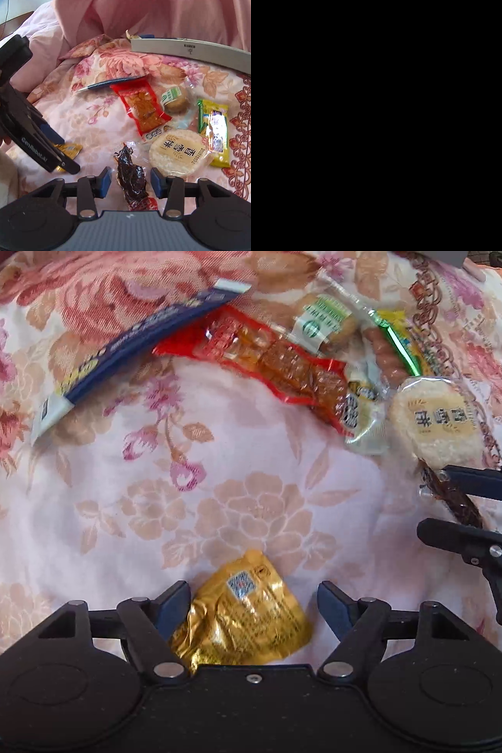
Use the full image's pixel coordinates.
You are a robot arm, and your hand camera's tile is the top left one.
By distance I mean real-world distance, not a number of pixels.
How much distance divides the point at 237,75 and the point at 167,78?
0.140 m

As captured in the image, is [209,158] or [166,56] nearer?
[209,158]

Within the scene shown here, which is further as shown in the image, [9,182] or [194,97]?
[194,97]

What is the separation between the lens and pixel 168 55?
11.30 inches

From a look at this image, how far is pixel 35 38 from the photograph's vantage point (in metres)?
0.361

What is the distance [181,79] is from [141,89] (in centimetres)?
8.2

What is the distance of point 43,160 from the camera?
0.397 ft

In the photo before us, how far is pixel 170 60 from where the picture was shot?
27.1 centimetres

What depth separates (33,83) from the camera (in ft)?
1.329

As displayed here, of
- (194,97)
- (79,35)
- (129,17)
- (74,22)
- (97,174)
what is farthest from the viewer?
(129,17)

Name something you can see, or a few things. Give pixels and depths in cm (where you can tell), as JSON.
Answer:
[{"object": "round rice cracker", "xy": [177, 154]}, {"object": "grey curved box", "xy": [204, 55], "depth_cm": 22.5}, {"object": "blue sachet", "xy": [110, 83], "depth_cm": 29.9}, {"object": "dark dried-meat snack", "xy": [131, 176], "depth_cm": 12.6}, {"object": "green-labelled round cake", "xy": [175, 99], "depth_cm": 23.2}, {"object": "red packet", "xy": [143, 109], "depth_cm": 25.5}]

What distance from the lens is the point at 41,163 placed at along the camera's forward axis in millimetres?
119

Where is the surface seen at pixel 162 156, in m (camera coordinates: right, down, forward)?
(0.040, 0.033, 0.152)

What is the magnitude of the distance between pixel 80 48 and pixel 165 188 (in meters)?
0.465

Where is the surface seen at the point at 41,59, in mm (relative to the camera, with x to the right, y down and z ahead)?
(-273, -218, 384)

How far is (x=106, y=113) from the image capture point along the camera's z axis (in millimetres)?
286

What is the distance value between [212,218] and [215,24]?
1.890 feet

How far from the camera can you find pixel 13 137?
0.103m
